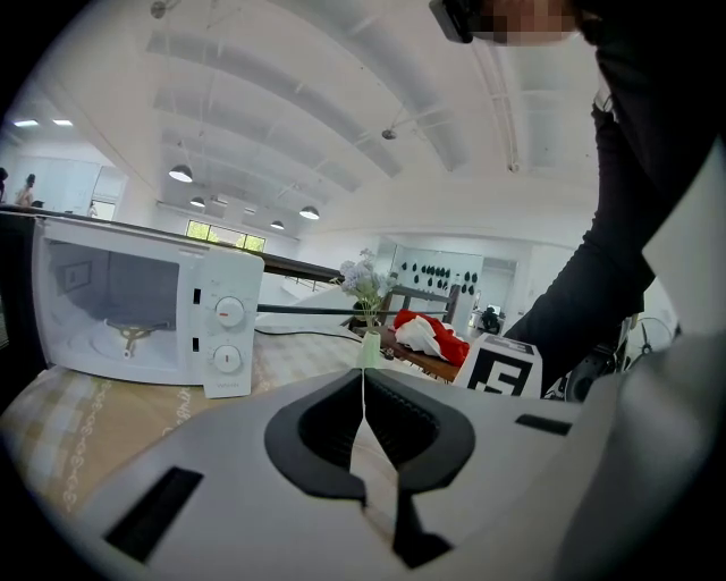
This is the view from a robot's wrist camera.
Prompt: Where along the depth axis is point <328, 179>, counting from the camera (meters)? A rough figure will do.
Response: 4.01 m

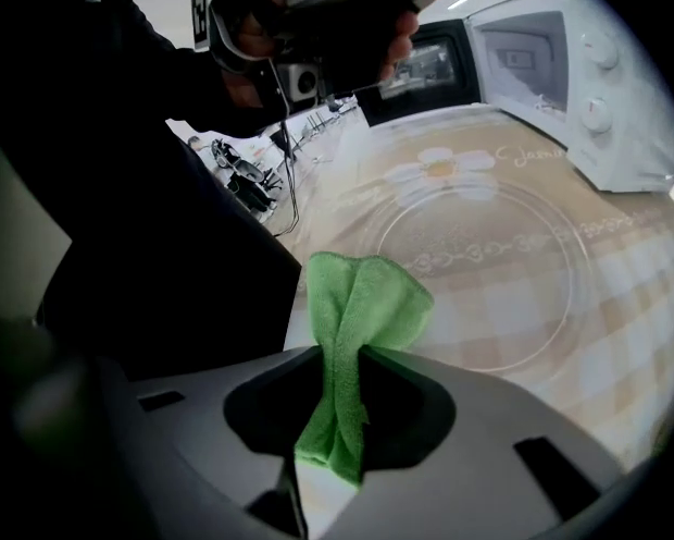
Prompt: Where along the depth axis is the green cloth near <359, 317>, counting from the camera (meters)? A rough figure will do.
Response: 0.11 m

